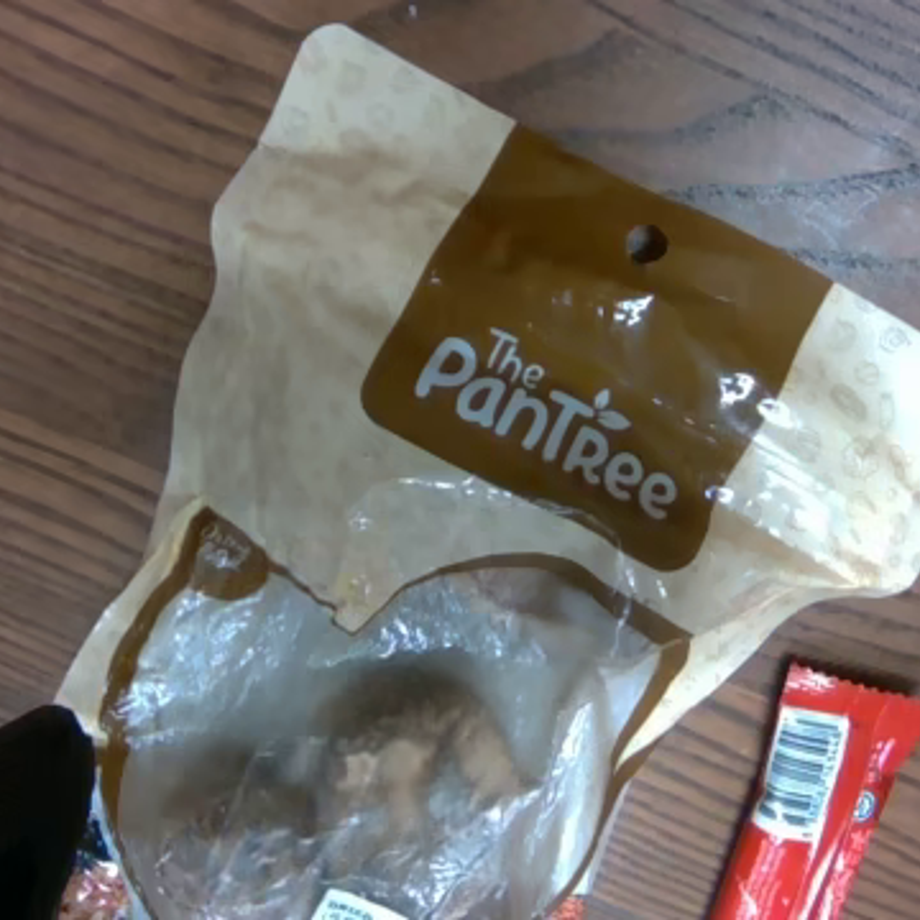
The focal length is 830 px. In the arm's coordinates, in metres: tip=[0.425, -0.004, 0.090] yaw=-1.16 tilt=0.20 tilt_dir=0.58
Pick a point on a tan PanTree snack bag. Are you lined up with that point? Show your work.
Tan PanTree snack bag: pixel (566, 438)
Where the gripper would land: (520, 549)
Error right in the image ~ 0.008 m
Error up in the image ~ 0.021 m
Image right, in the arm's axes = (cos(yaw), sin(yaw)) = (cos(-1.16), sin(-1.16)) = (0.399, -0.917)
Image up, in the arm's axes = (-sin(yaw), cos(yaw)) = (0.917, 0.399)
Move = error right * image right + error up * image up = 0.008 * (0.399, -0.917) + 0.021 * (0.917, 0.399) = (0.022, 0.001) m
Target = tip + move = (0.425, -0.004) + (0.022, 0.001) = (0.447, -0.003) m
Distance to move = sqrt(0.022**2 + 0.001**2) = 0.022 m
Lined up (within 0.02 m)? 0.022 >= 0.02, so no
